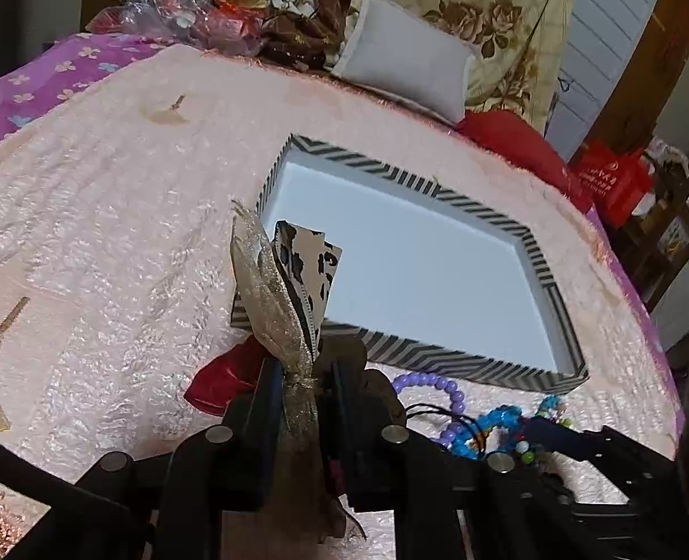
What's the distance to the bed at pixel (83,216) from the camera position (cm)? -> The depth is 22.2 cm.
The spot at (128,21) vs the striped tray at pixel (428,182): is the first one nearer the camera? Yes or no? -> No
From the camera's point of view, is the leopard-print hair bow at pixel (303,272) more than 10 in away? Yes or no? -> No
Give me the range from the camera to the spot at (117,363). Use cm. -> Its depth is about 16.8 cm.
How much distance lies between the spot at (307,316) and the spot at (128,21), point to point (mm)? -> It comes to 865 mm.
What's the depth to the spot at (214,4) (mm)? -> It's roughly 671 mm from the lens.
